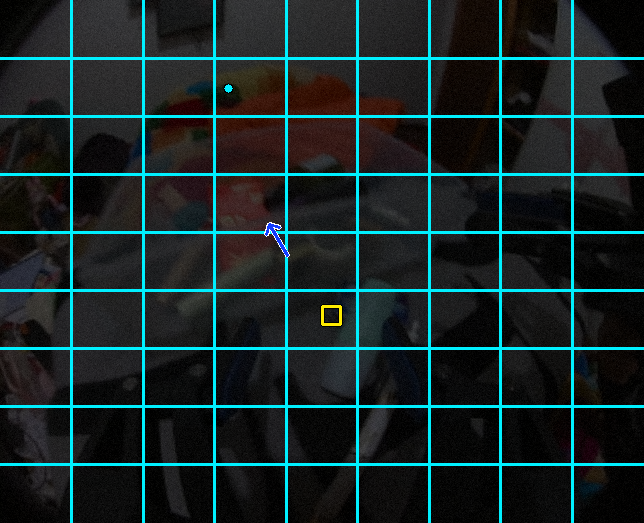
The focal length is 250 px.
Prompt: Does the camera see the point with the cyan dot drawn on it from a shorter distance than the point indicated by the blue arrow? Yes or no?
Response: no

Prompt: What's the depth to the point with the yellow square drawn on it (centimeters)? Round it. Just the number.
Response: 16

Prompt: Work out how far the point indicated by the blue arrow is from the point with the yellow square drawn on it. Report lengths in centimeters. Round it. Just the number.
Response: 8

